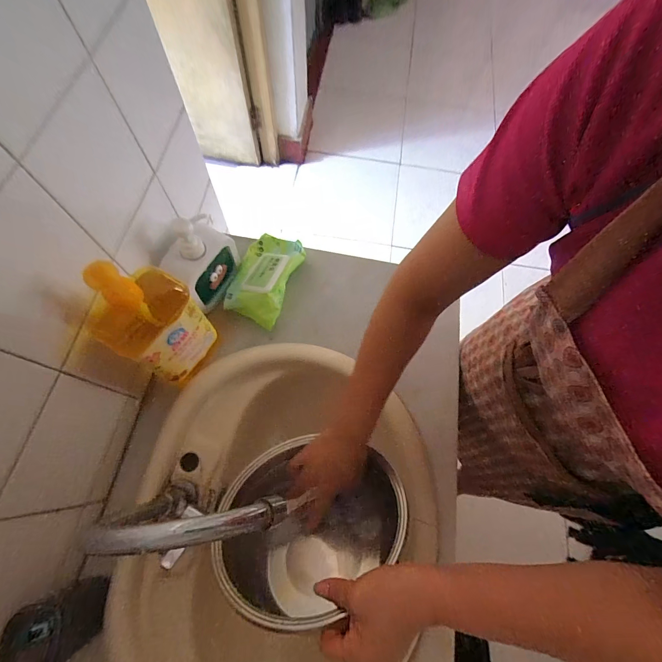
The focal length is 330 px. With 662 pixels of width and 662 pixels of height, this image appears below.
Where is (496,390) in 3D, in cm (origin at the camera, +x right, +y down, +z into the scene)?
(24.0, 8.7, 48.0)

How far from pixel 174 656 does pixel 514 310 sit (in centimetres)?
63.9

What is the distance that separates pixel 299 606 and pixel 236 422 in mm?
252

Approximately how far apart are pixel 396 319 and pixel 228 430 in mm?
315

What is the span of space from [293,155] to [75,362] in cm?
164.5

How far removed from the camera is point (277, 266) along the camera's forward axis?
0.58m

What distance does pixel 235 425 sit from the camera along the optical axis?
1.718 ft

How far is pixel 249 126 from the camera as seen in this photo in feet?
4.52

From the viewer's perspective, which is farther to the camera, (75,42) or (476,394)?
(476,394)

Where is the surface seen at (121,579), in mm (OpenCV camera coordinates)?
(-284, 337, 449)

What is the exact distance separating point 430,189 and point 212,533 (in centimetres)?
175.3

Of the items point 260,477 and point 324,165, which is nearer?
point 260,477

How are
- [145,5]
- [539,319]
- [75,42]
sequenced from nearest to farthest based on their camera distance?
[539,319], [75,42], [145,5]

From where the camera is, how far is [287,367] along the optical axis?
0.55m

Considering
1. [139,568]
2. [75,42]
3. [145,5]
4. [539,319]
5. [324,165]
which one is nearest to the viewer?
[539,319]

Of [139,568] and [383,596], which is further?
[139,568]

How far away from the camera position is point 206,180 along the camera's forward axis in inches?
25.72

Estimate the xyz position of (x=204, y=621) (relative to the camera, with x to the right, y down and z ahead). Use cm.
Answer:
(-17.3, 39.9, 45.4)

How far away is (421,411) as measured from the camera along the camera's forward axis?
22.21 inches

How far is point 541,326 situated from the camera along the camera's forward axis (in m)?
0.28

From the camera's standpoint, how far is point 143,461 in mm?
527

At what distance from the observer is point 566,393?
272mm

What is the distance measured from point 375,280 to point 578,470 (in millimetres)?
434
